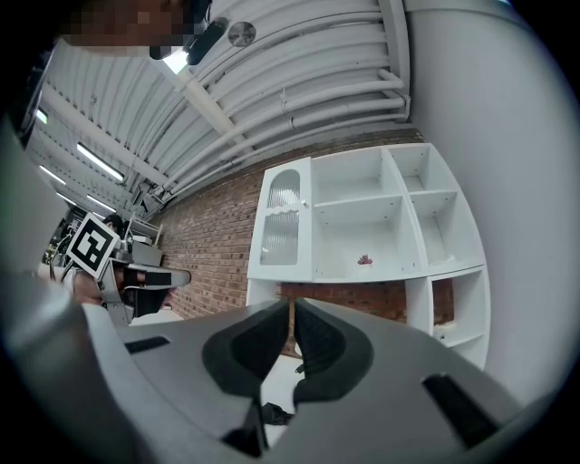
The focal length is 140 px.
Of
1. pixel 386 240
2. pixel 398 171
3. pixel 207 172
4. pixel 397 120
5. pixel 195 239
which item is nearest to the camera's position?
pixel 398 171

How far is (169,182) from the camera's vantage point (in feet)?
5.753

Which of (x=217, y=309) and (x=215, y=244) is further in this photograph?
(x=215, y=244)

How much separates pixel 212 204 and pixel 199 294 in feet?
3.563

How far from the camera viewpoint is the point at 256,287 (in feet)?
2.051

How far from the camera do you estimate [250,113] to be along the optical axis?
4.256ft

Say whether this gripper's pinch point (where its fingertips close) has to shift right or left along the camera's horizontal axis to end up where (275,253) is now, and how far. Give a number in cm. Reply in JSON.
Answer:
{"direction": "left", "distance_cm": 6.8}

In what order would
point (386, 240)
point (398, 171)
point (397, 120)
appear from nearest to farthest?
point (398, 171) < point (386, 240) < point (397, 120)

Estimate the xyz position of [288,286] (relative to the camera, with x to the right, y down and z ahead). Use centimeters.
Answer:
(-2.4, 35.1, 83.3)

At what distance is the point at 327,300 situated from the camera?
2.348 ft

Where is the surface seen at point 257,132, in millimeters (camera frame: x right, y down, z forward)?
(-399, -1141, 1360)

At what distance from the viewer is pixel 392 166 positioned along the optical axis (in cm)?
53.3

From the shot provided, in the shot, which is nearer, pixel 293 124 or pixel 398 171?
pixel 398 171

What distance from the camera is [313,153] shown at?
1.220m

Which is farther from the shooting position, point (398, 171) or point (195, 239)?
point (195, 239)

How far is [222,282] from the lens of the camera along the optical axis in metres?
1.065

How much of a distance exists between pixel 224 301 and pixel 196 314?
0.455 metres

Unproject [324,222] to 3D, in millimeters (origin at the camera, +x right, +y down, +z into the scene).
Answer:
(180, -50, 747)

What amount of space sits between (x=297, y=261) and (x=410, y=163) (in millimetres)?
856

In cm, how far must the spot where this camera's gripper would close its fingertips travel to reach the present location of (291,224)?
50.2

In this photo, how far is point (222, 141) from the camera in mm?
1212

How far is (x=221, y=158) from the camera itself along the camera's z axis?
1.413 meters

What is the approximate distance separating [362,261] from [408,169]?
0.695m

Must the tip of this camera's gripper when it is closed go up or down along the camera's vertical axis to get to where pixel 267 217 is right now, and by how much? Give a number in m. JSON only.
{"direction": "up", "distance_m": 0.125}

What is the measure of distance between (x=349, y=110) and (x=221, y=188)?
5.459 feet

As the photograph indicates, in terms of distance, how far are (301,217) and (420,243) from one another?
18.84 inches

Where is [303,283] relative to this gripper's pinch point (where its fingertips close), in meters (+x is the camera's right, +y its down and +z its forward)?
(0.072, 0.263, 0.699)
